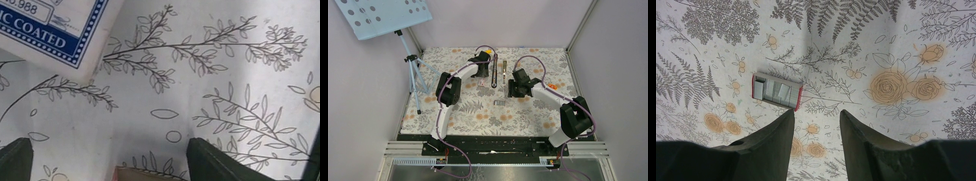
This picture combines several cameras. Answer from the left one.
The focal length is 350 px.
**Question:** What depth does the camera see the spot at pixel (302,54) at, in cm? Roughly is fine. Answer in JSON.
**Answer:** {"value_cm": 15}

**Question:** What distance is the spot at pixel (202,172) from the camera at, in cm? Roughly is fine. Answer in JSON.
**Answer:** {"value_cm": 13}

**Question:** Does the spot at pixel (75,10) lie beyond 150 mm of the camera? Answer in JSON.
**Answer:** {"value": false}

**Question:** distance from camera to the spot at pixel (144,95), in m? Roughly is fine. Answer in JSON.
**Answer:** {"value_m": 0.15}

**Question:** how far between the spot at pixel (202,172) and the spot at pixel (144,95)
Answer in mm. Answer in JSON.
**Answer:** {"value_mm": 40}

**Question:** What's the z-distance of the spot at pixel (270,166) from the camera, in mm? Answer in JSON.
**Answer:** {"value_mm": 161}

